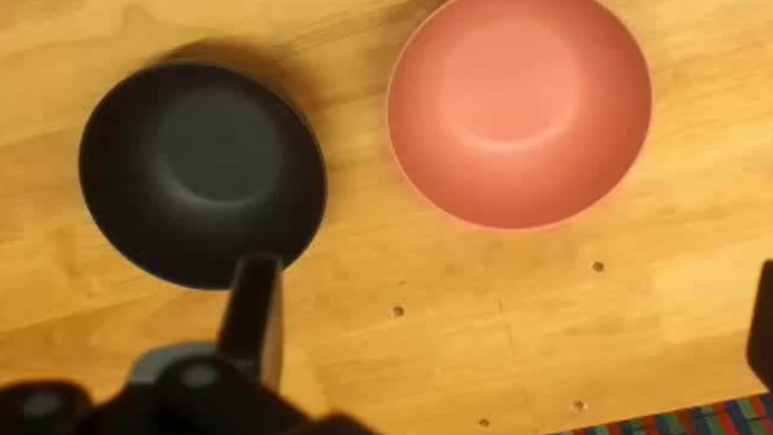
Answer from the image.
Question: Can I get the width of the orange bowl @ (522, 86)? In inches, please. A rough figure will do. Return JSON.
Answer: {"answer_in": 7}

